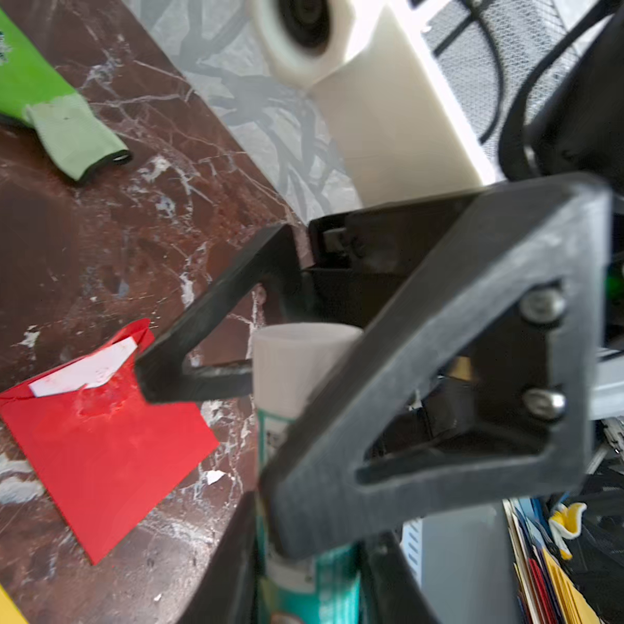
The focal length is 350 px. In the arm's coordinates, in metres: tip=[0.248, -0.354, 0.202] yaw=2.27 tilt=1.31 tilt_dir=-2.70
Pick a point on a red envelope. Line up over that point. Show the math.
Red envelope: pixel (112, 449)
Going straight down, the gripper lands at: (78, 580)
Gap right in the image ≈ -0.008 m, ignoring height (the point only appears right of the landing spot because of the viewpoint)
Gap up in the image ≈ 0.067 m
Image right, in the arm's axes = (cos(yaw), sin(yaw)) = (cos(2.27), sin(2.27)) = (-0.644, 0.765)
Image up, in the arm's axes = (-sin(yaw), cos(yaw)) = (-0.765, -0.644)
Move = gap right × image right + gap up × image up = -0.008 × (-0.644, 0.765) + 0.067 × (-0.765, -0.644) = (-0.046, -0.049) m
New position = tip + move = (0.248, -0.354) + (-0.046, -0.049) = (0.202, -0.403) m
Distance to move = √((-0.046)² + (-0.049)²) = 0.067 m
Lined up already (within 0.02 m)? 0.067 ≥ 0.02, so no
